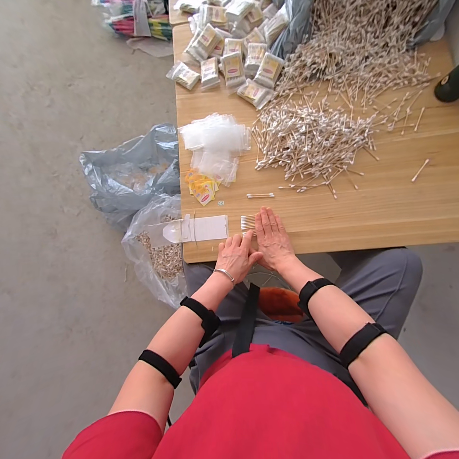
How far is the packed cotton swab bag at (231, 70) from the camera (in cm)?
52.3
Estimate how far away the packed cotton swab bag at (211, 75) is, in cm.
54.9
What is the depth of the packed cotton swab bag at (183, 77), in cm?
55.7
